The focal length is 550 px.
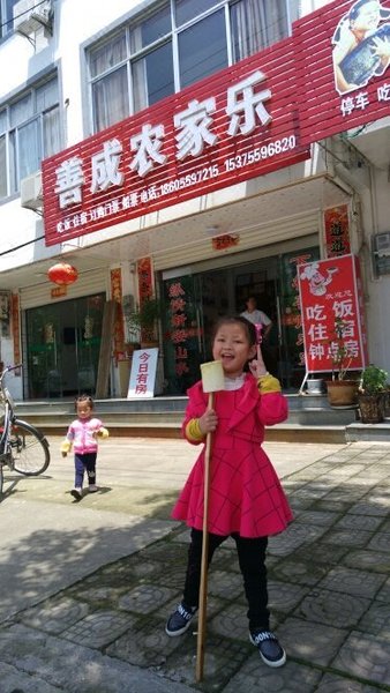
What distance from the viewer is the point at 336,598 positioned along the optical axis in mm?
2820

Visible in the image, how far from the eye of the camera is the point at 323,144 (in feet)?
23.4

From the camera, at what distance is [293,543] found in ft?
12.0

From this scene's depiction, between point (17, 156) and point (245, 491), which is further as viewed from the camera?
point (17, 156)

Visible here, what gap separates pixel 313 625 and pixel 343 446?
4705mm

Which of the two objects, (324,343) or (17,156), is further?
(17,156)

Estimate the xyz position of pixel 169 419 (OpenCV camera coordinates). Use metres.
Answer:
(-0.45, 1.26, 9.47)

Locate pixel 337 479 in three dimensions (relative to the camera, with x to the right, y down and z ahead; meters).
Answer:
(1.37, 1.28, 5.29)

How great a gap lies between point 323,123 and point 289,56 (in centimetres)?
143

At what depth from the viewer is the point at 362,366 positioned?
8.00m

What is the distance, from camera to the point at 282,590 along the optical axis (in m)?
2.95

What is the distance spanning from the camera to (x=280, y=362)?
403 inches

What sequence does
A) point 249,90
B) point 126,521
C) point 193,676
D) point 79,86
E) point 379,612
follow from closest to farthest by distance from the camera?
point 193,676, point 379,612, point 126,521, point 249,90, point 79,86

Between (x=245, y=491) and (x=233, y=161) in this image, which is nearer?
(x=245, y=491)

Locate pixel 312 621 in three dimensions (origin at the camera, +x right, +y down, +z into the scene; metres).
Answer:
(0.55, 1.30, 2.60)

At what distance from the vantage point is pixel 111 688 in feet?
7.28

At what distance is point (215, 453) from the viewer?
8.28ft

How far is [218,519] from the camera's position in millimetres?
2412

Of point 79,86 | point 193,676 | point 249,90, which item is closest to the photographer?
point 193,676

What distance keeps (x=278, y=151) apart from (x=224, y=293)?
4.02 m

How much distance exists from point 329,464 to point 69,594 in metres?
3.61

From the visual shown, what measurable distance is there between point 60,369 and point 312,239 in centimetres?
747

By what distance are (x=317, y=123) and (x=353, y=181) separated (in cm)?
175
